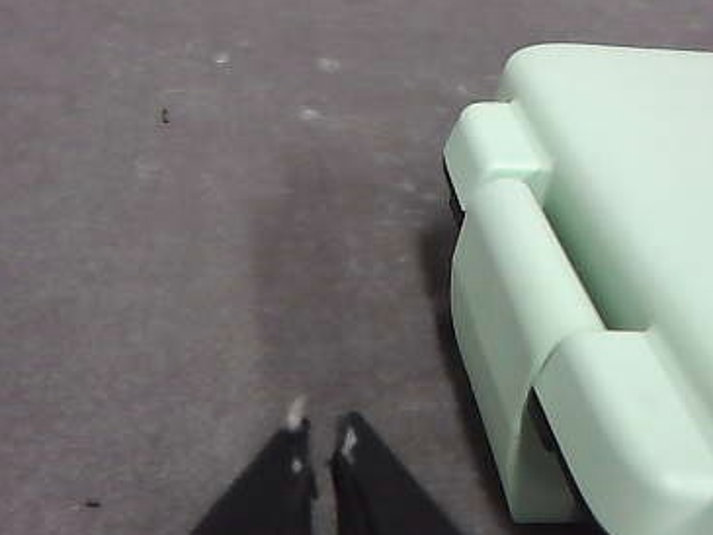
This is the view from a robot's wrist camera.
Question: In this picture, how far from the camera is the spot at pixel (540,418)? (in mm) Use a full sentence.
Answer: From where the picture was taken, the spot at pixel (540,418) is about 222 mm away.

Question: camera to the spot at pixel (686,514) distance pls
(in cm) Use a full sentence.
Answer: The camera is separated from the spot at pixel (686,514) by 18.0 cm.

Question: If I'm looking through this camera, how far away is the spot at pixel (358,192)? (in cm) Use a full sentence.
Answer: The z-distance from the camera to the spot at pixel (358,192) is 40.5 cm.

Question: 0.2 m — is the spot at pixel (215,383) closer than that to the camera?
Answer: no

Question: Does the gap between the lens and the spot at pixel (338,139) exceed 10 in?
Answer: yes

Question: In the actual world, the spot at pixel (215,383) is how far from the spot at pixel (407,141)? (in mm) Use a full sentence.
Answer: The spot at pixel (215,383) and the spot at pixel (407,141) are 203 mm apart.

